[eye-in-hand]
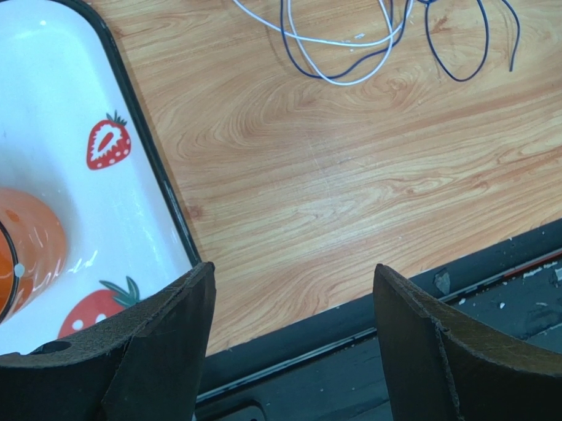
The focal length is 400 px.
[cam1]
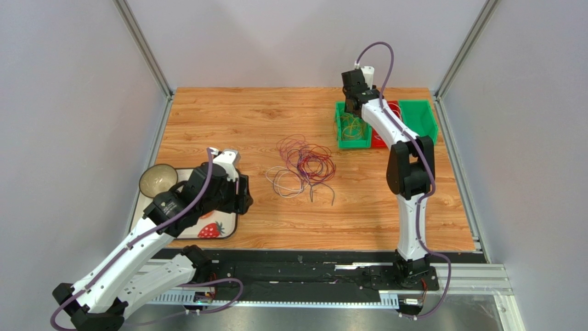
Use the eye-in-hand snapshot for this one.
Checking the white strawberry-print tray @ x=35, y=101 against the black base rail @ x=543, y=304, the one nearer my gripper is the white strawberry-print tray.
